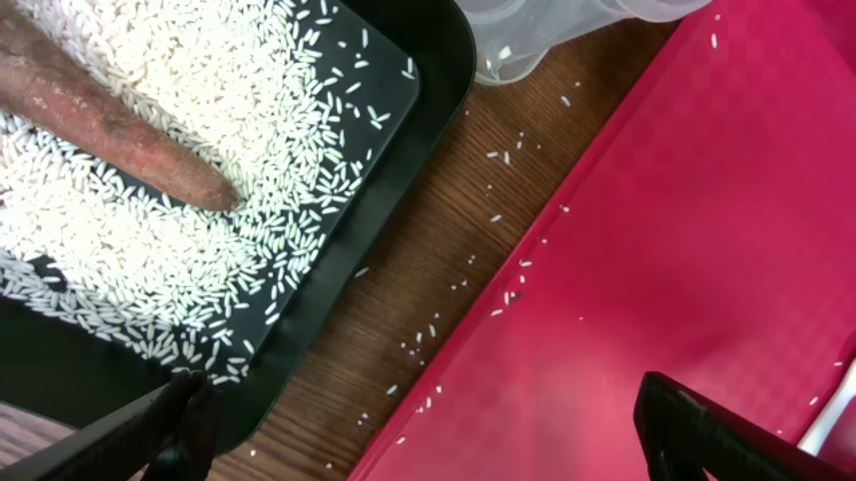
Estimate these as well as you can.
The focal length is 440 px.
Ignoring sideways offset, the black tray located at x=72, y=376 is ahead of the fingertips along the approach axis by 4.6 centimeters.
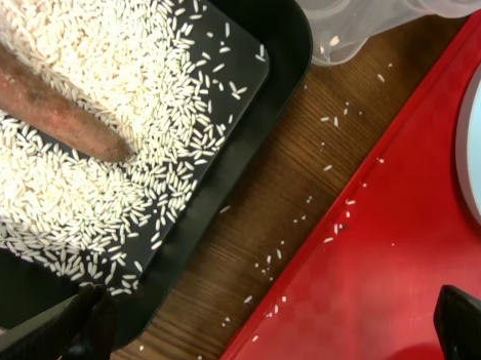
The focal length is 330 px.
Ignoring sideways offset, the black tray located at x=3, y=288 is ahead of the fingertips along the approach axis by 4.6 centimeters.
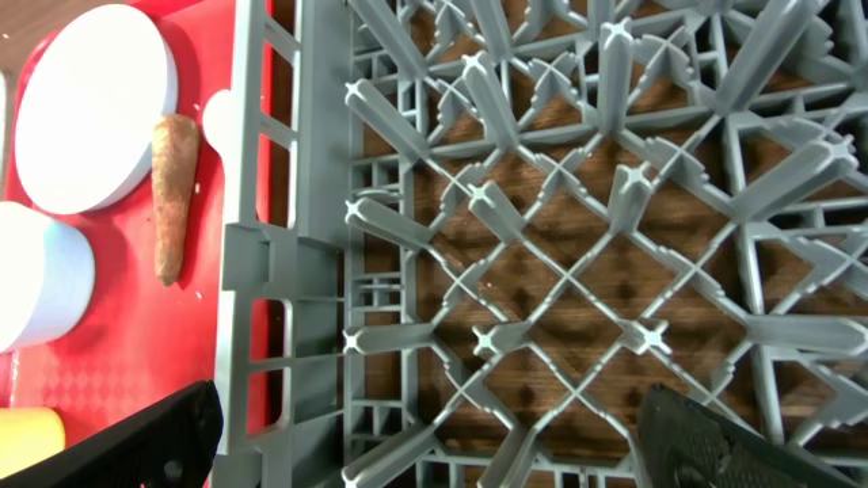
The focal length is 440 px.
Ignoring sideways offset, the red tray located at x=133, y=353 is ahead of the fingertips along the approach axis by 19.3 centimeters.
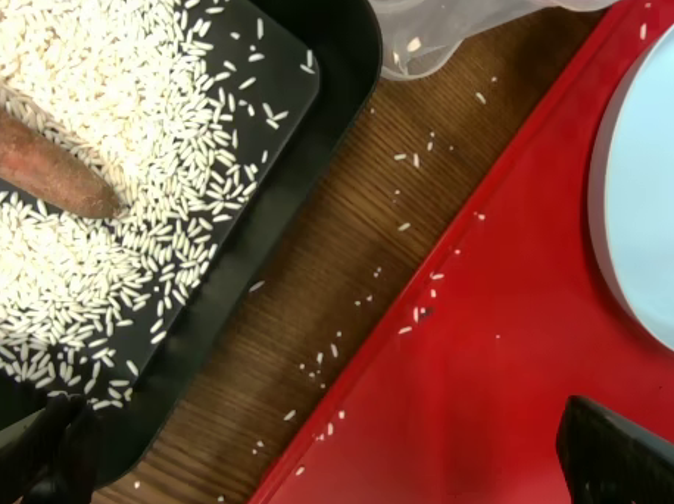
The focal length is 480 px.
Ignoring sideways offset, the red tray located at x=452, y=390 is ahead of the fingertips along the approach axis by 10.5 centimeters.
